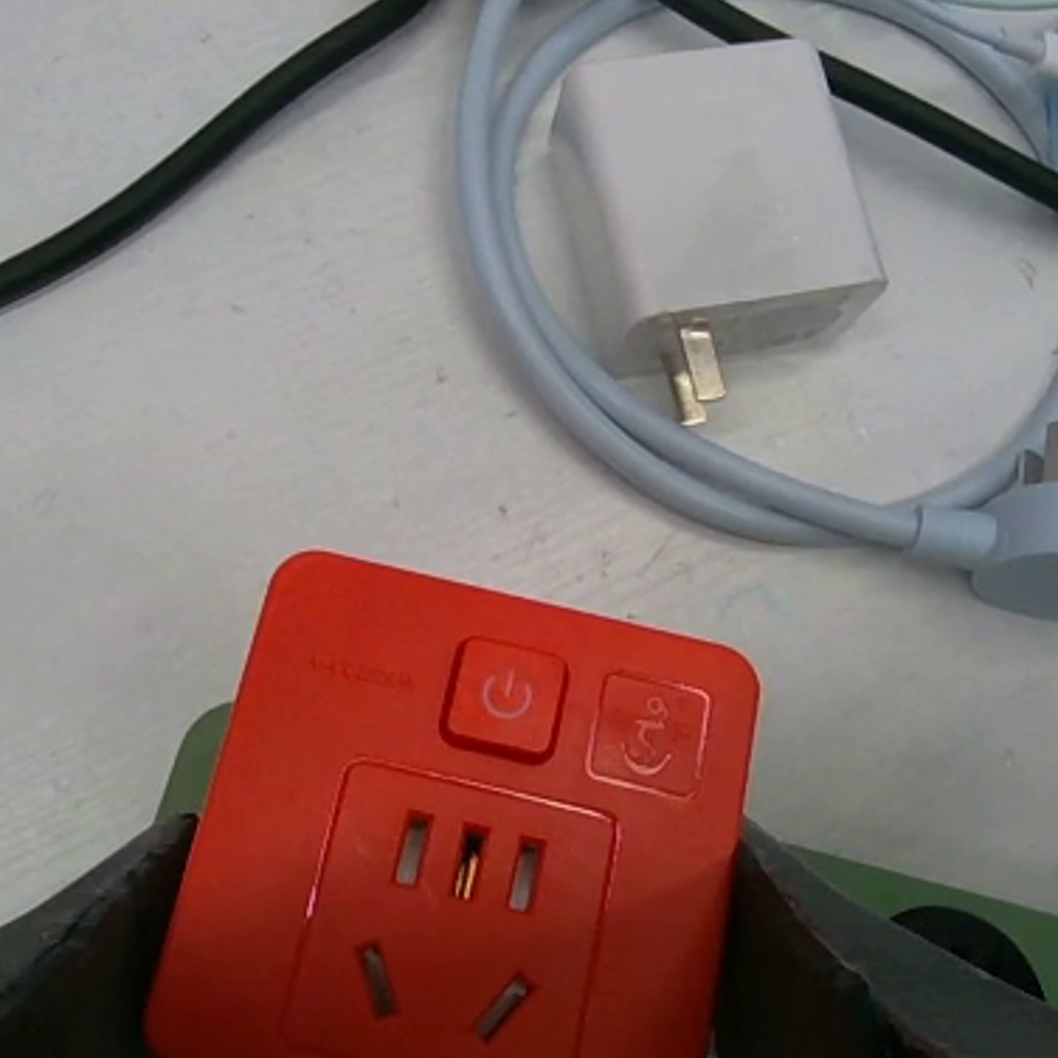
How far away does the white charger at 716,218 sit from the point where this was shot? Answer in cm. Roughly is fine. About 21 cm from the camera.
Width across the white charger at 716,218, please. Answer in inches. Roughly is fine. About 2 in.
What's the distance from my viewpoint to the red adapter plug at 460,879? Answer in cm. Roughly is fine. Estimated at 12 cm.
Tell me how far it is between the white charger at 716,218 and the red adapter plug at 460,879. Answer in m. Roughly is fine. Estimated: 0.15 m.
